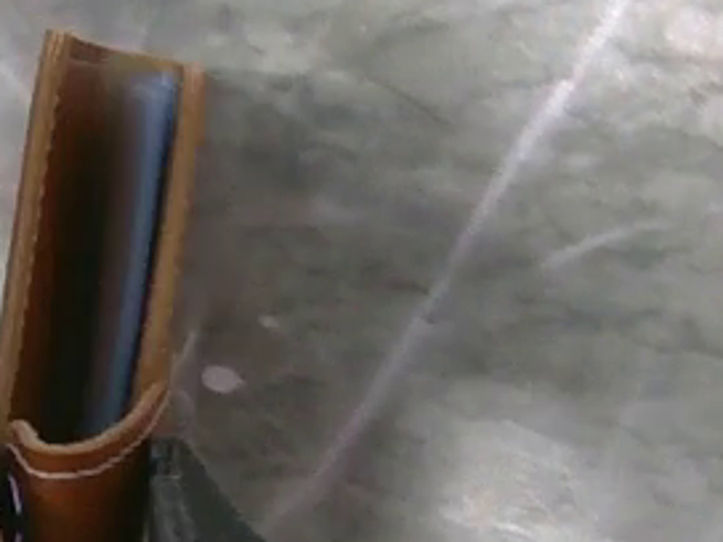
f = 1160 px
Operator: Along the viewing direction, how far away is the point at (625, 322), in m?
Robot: 0.180 metres.
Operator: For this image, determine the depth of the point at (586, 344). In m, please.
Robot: 0.183 metres.
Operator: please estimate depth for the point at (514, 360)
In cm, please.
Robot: 18.8 centimetres.
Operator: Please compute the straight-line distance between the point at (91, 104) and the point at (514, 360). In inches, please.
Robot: 3.1 inches.
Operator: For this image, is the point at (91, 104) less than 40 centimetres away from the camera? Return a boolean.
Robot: True
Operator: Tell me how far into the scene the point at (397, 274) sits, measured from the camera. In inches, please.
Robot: 7.7 inches.
